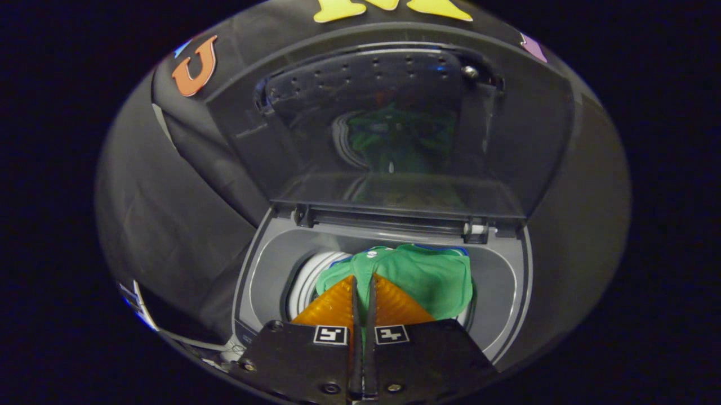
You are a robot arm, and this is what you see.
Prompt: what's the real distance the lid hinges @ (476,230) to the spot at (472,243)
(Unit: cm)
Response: In the real scene, the lid hinges @ (476,230) and the spot at (472,243) are separated by 1.7cm, point to point.

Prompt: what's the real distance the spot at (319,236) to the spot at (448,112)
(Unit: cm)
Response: In the real scene, the spot at (319,236) and the spot at (448,112) are separated by 23.1cm, point to point.

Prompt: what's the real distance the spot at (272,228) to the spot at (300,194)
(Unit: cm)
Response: In the real scene, the spot at (272,228) and the spot at (300,194) are separated by 9.7cm, point to point.

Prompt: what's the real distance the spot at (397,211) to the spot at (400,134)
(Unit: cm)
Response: In the real scene, the spot at (397,211) and the spot at (400,134) are separated by 10.6cm, point to point.

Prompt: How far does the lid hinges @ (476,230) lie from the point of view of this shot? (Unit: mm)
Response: Measured from the camera, the lid hinges @ (476,230) is 170mm away.

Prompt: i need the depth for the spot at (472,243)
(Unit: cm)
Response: Relative to the camera, the spot at (472,243) sits at a depth of 16.8cm.

